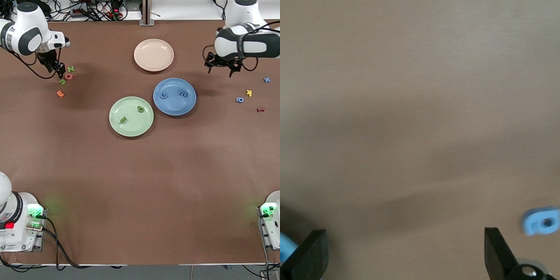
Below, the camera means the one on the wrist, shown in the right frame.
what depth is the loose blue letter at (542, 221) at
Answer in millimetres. 254 mm
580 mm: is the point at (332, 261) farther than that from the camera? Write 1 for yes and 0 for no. 0
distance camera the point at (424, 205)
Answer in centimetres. 25 cm
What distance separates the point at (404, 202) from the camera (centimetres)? 25 cm
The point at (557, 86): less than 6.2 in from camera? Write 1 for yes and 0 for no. 0
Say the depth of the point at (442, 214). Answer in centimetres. 25 cm
